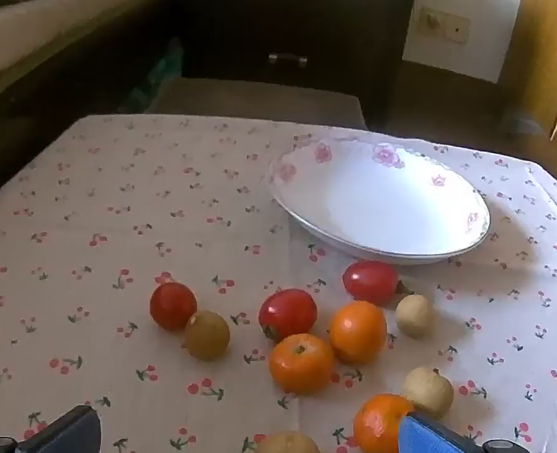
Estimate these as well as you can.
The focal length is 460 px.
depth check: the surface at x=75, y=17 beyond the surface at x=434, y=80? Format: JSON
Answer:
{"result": false}
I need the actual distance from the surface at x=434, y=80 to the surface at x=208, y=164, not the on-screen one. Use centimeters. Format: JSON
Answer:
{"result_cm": 125.2}
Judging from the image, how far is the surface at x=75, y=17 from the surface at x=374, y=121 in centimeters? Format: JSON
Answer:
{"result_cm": 83.3}
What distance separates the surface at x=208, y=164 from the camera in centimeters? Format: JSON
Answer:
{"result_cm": 44.5}
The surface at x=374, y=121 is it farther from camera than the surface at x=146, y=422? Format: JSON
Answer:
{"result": true}
